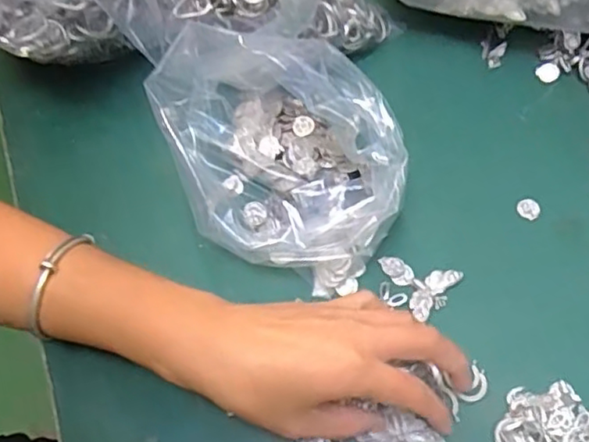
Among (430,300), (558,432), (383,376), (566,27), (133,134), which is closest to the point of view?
(383,376)

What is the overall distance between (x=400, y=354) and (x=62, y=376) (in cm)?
19.0

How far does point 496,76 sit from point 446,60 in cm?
4.1

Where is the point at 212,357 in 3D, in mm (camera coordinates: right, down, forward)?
(-39, 65, 296)

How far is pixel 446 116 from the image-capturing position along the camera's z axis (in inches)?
18.51

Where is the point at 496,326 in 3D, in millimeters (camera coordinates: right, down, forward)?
(125, 65, 387)

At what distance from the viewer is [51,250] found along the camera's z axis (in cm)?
32.5

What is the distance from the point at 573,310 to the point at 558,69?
0.201 meters

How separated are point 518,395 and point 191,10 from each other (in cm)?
32.2

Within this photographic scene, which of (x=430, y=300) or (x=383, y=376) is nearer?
(x=383, y=376)

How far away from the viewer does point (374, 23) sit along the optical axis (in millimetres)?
484

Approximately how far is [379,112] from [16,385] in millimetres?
963

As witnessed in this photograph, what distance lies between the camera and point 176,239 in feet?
1.346

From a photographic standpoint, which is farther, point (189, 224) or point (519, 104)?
point (519, 104)

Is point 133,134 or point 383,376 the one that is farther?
point 133,134

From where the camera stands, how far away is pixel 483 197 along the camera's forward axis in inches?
17.07

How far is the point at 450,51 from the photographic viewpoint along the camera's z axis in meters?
0.502

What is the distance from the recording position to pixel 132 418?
34.8 cm

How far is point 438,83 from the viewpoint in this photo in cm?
48.7

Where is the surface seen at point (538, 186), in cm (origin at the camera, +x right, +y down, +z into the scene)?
(17.1, -2.4, 43.8)

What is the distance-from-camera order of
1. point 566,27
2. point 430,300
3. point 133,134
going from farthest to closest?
point 566,27, point 133,134, point 430,300

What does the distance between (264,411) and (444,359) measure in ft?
0.314

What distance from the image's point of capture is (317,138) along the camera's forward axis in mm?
424
